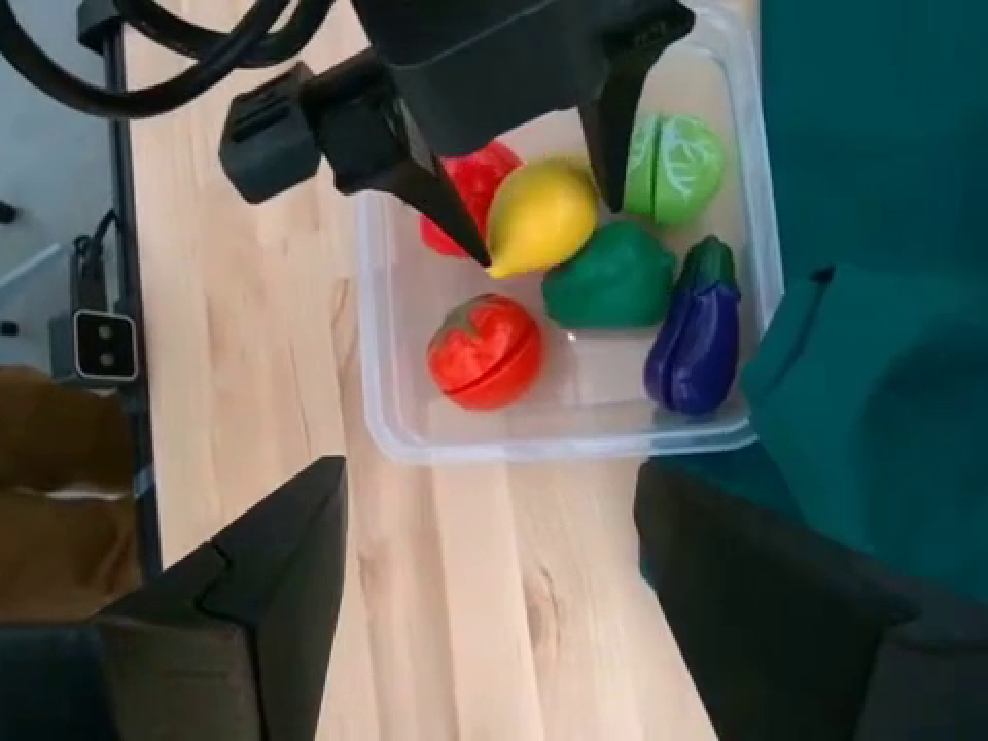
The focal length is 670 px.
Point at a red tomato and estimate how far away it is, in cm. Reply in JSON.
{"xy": [484, 348], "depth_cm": 29.6}
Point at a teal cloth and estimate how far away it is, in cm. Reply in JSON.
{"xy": [877, 338], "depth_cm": 19.5}
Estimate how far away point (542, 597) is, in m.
0.326
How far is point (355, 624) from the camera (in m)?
0.369
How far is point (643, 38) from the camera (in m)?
0.202
